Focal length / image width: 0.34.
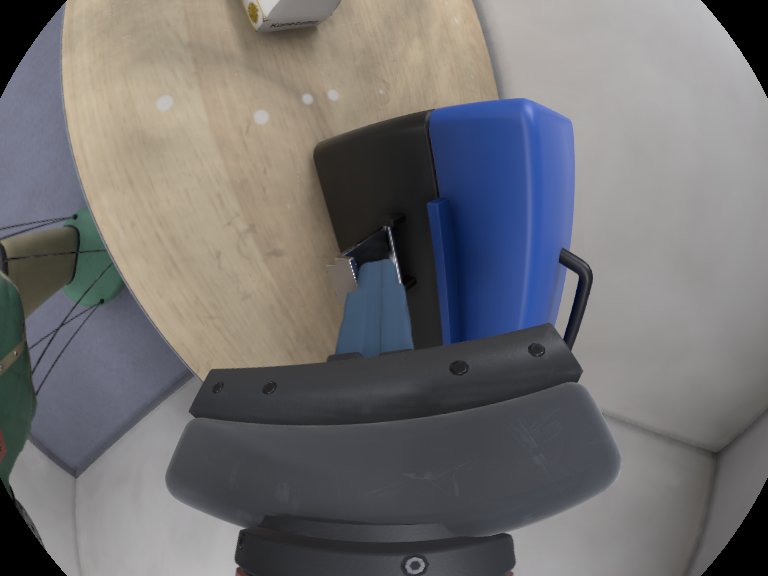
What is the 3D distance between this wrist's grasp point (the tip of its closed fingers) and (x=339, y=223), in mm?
89

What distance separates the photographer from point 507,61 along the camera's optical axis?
35.0 centimetres

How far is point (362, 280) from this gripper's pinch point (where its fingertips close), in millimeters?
24

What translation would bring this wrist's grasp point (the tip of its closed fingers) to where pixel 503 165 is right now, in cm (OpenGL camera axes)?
(5.6, 4.8, 5.4)

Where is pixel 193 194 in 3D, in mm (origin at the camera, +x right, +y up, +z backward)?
(-136, 67, -140)

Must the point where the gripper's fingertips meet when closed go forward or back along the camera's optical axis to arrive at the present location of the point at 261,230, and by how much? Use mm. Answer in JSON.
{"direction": "forward", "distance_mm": 35}

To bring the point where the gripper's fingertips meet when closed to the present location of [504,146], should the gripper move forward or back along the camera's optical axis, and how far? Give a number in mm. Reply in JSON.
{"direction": "back", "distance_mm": 60}

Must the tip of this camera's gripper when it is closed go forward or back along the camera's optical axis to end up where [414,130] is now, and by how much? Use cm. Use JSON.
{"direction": "back", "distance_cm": 3.3}

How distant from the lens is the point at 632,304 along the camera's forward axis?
1.400 ft

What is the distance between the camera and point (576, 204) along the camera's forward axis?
439 mm

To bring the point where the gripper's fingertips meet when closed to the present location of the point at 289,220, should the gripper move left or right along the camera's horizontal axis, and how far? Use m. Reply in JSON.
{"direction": "left", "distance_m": 0.077}

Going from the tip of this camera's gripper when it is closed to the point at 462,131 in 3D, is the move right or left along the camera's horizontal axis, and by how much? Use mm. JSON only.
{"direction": "right", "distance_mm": 39}

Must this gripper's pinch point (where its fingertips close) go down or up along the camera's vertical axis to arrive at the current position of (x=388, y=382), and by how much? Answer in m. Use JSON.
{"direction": "down", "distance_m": 0.030}

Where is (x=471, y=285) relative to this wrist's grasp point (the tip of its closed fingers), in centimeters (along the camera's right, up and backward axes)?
(5.5, -0.6, 0.3)

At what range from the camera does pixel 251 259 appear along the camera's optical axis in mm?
187

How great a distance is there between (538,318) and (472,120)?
0.140 metres

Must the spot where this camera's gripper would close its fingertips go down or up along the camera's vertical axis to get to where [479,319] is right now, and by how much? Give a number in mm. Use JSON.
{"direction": "down", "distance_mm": 28}

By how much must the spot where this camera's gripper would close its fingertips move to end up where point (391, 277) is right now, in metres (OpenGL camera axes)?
(0.006, -0.002, 0.024)

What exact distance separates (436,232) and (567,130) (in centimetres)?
16.6

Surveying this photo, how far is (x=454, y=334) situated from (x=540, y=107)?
0.492 ft
